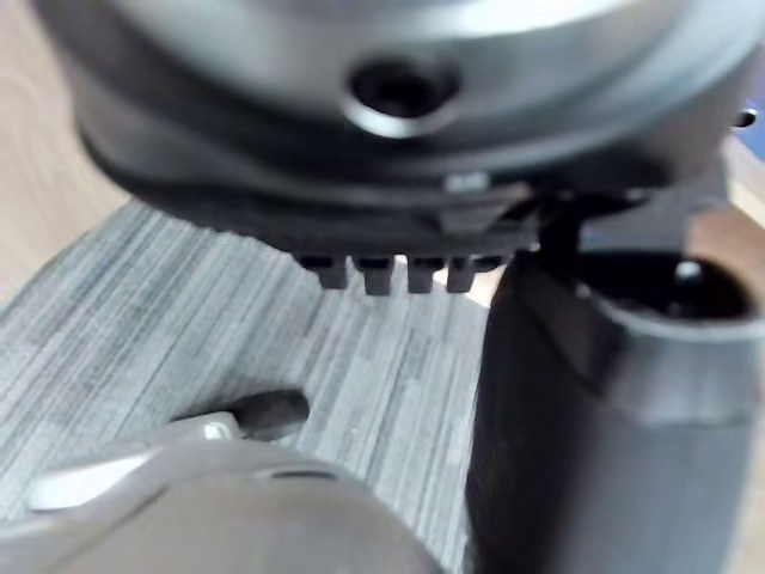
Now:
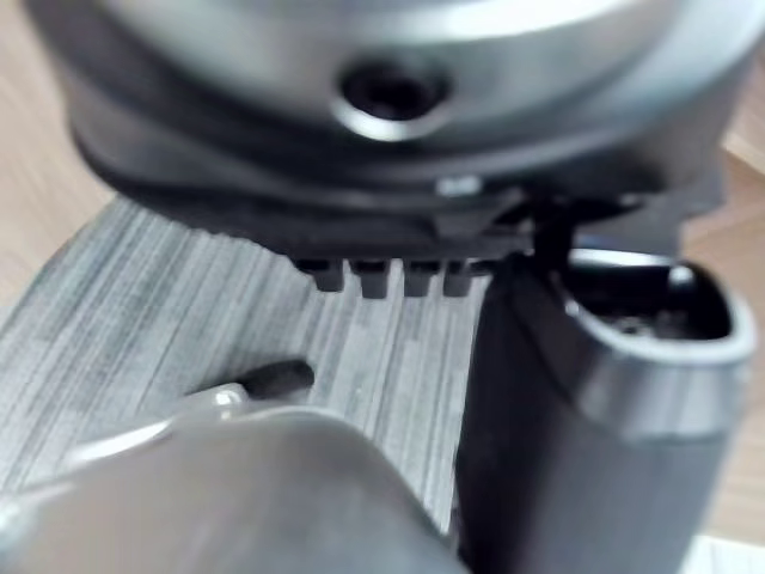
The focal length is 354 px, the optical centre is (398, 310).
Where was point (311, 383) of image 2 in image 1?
[305, 417]
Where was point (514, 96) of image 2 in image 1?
moved
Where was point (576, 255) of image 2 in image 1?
moved
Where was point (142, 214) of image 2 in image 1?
[154, 219]
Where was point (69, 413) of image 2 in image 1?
[49, 425]
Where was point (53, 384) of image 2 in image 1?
[35, 392]
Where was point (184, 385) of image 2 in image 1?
[173, 407]
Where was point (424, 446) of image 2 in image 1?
[416, 496]
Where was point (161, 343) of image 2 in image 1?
[155, 359]
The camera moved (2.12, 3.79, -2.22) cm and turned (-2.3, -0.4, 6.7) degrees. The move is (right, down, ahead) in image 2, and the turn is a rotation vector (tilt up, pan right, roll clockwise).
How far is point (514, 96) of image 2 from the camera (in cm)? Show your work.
Match in image 1: it moved, so can't triangulate
Depth ≈ 4.5 cm
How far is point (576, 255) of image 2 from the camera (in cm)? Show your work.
Match in image 1: it moved, so can't triangulate
Depth ≈ 5.2 cm
